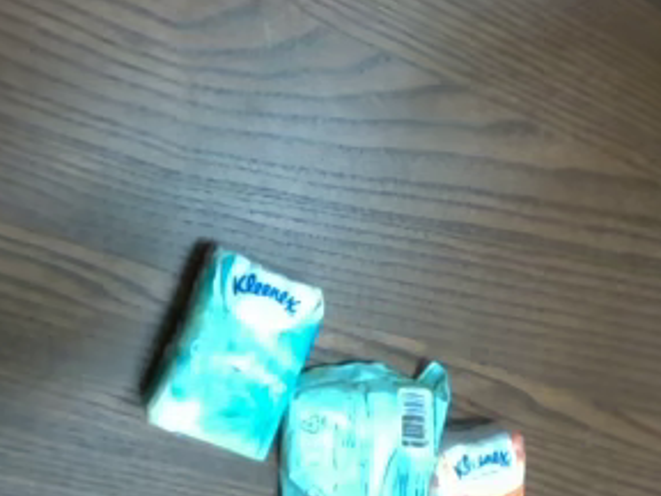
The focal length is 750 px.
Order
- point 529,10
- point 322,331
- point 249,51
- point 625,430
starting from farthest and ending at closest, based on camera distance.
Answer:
point 625,430
point 529,10
point 322,331
point 249,51

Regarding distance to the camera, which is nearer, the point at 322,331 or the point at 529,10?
the point at 322,331

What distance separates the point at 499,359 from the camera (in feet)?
1.212

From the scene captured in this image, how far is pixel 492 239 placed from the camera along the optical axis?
363 mm

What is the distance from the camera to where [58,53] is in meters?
0.291

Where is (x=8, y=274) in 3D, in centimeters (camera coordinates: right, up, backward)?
(-12.7, -1.1, -29.1)

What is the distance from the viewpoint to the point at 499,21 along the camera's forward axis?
1.166 feet

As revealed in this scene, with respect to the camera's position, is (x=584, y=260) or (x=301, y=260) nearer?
(x=301, y=260)

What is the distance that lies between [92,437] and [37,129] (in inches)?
4.98

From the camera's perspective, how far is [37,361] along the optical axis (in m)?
0.297

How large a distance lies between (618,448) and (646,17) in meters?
0.227

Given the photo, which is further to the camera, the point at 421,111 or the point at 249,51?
the point at 421,111

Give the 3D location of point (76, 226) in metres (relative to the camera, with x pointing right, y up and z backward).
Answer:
(-0.102, 0.009, -0.298)

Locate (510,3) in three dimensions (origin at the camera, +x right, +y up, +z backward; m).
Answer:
(0.085, 0.115, -0.357)

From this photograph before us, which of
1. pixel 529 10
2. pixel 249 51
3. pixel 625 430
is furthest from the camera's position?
pixel 625 430

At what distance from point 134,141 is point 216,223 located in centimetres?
4.8

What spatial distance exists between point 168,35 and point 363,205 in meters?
0.110

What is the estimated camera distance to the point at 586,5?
1.218ft

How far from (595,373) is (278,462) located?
6.90 inches

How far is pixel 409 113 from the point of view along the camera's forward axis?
13.52 inches

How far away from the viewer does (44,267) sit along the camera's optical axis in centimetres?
29.5

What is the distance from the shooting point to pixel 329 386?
0.320 meters

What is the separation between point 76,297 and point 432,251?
6.32 inches
